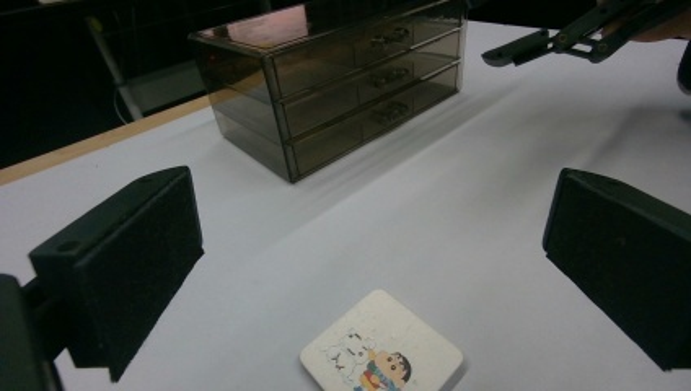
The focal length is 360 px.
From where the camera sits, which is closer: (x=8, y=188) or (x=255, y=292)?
(x=255, y=292)

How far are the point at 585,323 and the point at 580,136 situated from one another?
199mm

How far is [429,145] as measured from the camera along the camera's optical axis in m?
0.321

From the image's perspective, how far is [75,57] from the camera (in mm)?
1318

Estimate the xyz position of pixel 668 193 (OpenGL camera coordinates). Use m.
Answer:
(0.221, 0.002, -0.240)

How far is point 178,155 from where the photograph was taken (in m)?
0.357

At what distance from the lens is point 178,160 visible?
1.145 ft

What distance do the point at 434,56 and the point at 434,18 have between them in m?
0.034

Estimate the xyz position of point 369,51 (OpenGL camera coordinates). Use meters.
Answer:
(0.019, 0.118, -0.288)

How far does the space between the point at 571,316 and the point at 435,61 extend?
26.2cm

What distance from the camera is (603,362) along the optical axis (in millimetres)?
157

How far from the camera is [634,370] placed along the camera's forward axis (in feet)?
0.503

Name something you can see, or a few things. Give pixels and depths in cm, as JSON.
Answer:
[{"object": "white square coaster", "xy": [380, 351], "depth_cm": 16.8}]

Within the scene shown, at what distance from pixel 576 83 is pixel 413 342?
37.8cm

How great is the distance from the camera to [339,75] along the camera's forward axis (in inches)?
11.00

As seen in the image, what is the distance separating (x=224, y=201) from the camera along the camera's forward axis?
28.6 centimetres

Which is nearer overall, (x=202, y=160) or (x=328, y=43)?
(x=328, y=43)

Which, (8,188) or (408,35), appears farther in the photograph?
(8,188)
